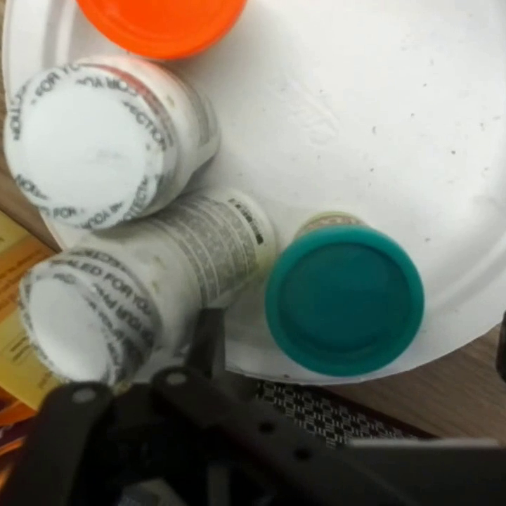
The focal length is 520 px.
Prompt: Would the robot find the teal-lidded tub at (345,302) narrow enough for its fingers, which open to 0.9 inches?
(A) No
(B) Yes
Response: A

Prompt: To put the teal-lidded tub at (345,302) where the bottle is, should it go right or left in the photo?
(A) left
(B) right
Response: A

